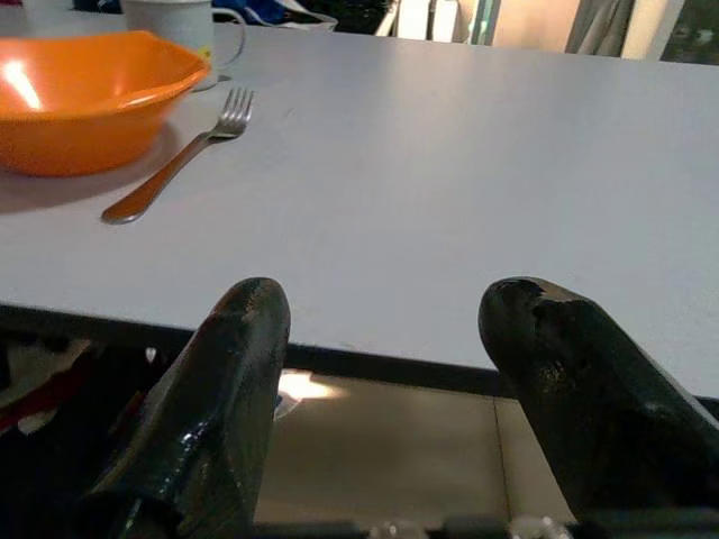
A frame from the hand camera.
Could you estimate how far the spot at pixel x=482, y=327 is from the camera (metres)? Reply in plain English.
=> The depth of the spot at pixel x=482, y=327 is 0.103 m.
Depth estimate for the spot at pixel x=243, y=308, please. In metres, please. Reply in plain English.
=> The image puts the spot at pixel x=243, y=308 at a depth of 0.082 m.
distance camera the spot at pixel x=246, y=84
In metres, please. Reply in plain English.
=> Seen from the camera, the spot at pixel x=246, y=84 lies at a depth of 0.460 m.
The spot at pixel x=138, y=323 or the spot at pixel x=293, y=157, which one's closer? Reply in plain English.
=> From the camera's viewpoint, the closer of the spot at pixel x=293, y=157 and the spot at pixel x=138, y=323 is the spot at pixel x=138, y=323.
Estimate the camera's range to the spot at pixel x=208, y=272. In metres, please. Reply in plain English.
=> In this image, the depth of the spot at pixel x=208, y=272 is roughly 0.214 m.
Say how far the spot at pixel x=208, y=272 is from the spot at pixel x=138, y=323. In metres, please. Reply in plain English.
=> A string stretched from the spot at pixel x=208, y=272 to the spot at pixel x=138, y=323 would measure 0.040 m.
